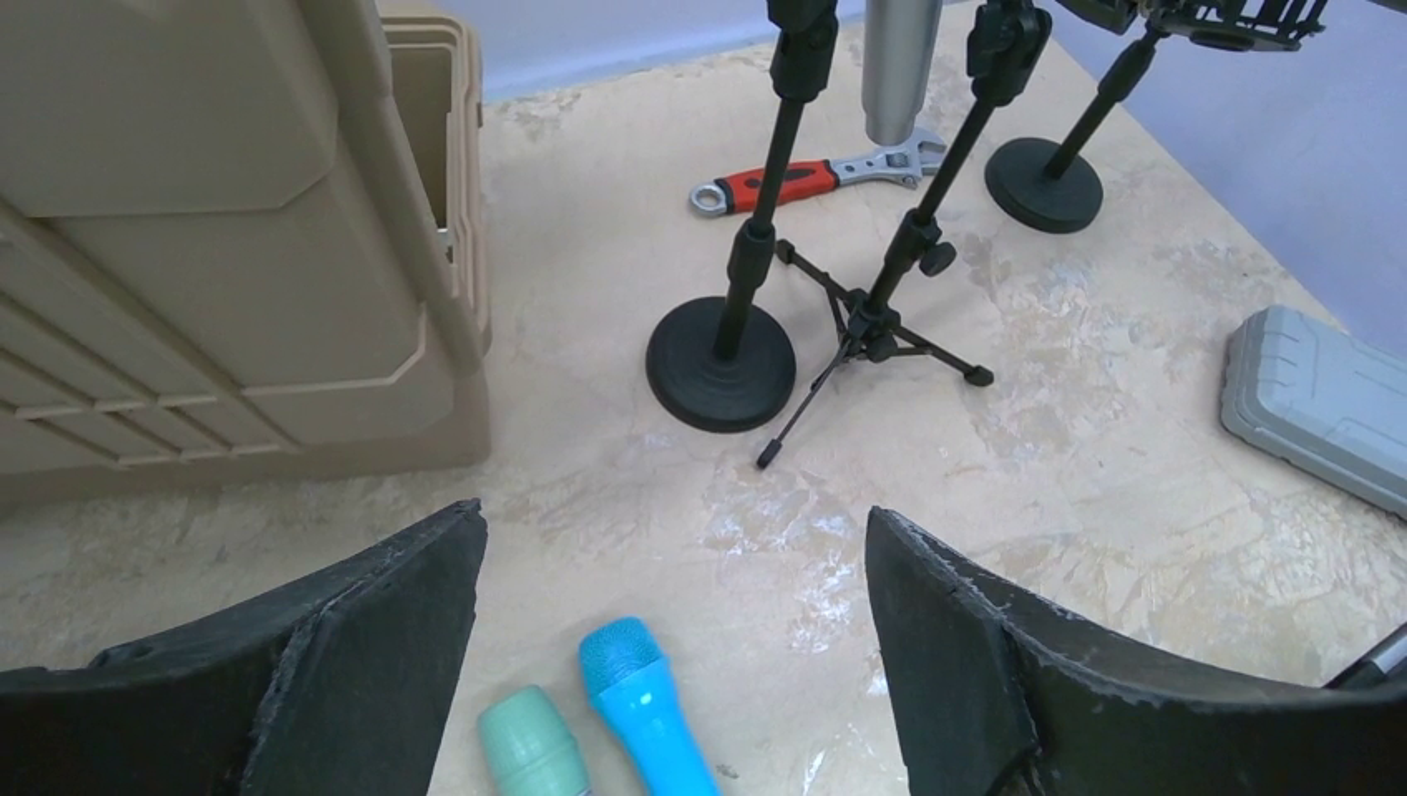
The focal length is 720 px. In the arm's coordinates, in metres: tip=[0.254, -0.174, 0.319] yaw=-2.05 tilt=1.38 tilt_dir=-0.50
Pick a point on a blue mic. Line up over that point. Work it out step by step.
Blue mic: pixel (628, 679)
Spot straight below the gripper: (639, 703)
Offset right in the image ≈ -0.006 m
Offset up in the image ≈ 0.012 m
Image right, in the arm's axes = (cos(yaw), sin(yaw)) = (cos(-2.05), sin(-2.05)) = (-0.461, -0.887)
Image up, in the arm's axes = (-sin(yaw), cos(yaw)) = (0.887, -0.461)
Move = offset right * image right + offset up * image up = -0.006 * (-0.461, -0.887) + 0.012 * (0.887, -0.461) = (0.013, 0.000) m
New position = tip + move = (0.254, -0.174) + (0.013, 0.000) = (0.267, -0.174) m
Length of the move = sqrt(0.013^2 + 0.000^2) = 0.013 m
Lined up already (within 0.02 m)? 0.013 < 0.02, so yes
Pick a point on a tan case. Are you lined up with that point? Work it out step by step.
Tan case: pixel (246, 291)
Spot straight below the gripper: (639, 703)
Offset right in the image ≈ -0.106 m
Offset up in the image ≈ 0.056 m
Image right, in the arm's axes = (cos(yaw), sin(yaw)) = (cos(-2.05), sin(-2.05)) = (-0.461, -0.887)
Image up, in the arm's axes = (-sin(yaw), cos(yaw)) = (0.887, -0.461)
Move = offset right * image right + offset up * image up = -0.106 * (-0.461, -0.887) + 0.056 * (0.887, -0.461) = (0.099, 0.068) m
New position = tip + move = (0.254, -0.174) + (0.099, 0.068) = (0.353, -0.106) m
Length of the move = sqrt(0.099^2 + 0.068^2) = 0.120 m
Lined up (within 0.02 m)? 0.120 >= 0.02, so no
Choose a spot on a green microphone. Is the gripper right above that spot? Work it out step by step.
Green microphone: pixel (525, 737)
Spot straight below the gripper: (639, 703)
Offset right in the image ≈ -0.057 m
Offset up in the image ≈ -0.017 m
Image right, in the arm's axes = (cos(yaw), sin(yaw)) = (cos(-2.05), sin(-2.05)) = (-0.461, -0.887)
Image up, in the arm's axes = (-sin(yaw), cos(yaw)) = (0.887, -0.461)
Move = offset right * image right + offset up * image up = -0.057 * (-0.461, -0.887) + (-0.017) * (0.887, -0.461) = (0.011, 0.058) m
New position = tip + move = (0.254, -0.174) + (0.011, 0.058) = (0.265, -0.116) m
Length of the move = sqrt(0.011^2 + 0.058^2) = 0.059 m
Lined up (within 0.02 m)? 0.059 >= 0.02, so no
